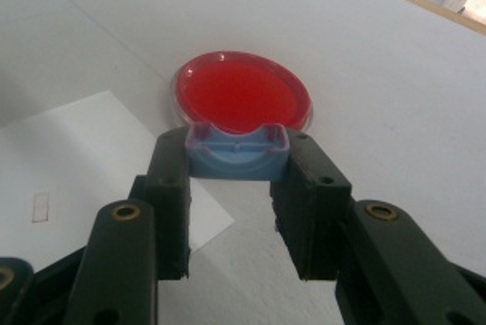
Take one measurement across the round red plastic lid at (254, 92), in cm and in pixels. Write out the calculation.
True span ≈ 7.5 cm
Edges: (175, 92), (307, 92)
Span in pixels = 307 − 175 = 132 px
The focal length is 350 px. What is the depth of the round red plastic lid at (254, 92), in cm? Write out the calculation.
Distance = focal length × true span / span in pixels = 350 × 7.5 / 132 = 19.9 cm
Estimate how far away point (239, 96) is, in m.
0.192
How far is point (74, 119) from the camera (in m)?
0.181
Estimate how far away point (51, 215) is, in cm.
14.2
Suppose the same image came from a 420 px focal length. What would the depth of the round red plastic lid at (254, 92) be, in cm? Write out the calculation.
Distance = focal length × true span / span in pixels = 420 × 7.5 / 132 = 23.9 cm
